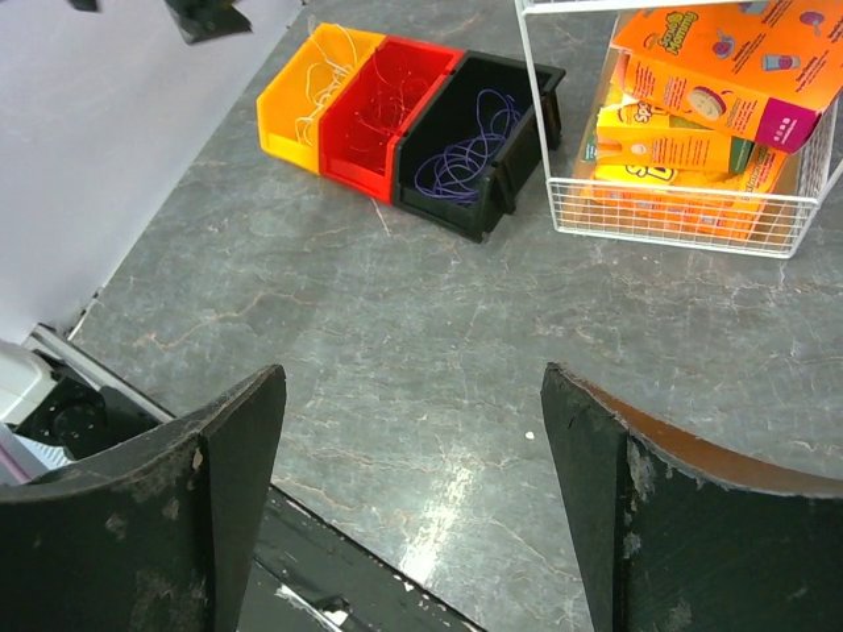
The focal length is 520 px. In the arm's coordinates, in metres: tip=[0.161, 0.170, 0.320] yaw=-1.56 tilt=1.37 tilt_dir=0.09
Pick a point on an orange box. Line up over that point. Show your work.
Orange box: at (751, 71)
Going straight down, the gripper lands at: (554, 505)
Gap right in the image ≈ 0.183 m
Gap up in the image ≈ 0.253 m
Image right, in the arm's axes = (cos(yaw), sin(yaw)) = (cos(-1.56), sin(-1.56)) = (0.011, -1.000)
Image up, in the arm's axes = (-sin(yaw), cos(yaw)) = (1.000, 0.011)
Move = gap right × image right + gap up × image up = 0.183 × (0.011, -1.000) + 0.253 × (1.000, 0.011) = (0.255, -0.180) m
New position = tip + move = (0.161, 0.170) + (0.255, -0.180) = (0.416, -0.010) m
Distance to move = √(0.255² + (-0.180)²) = 0.312 m
Lined up to begin with (within 0.02 m)? 0.312 ≥ 0.02, so no
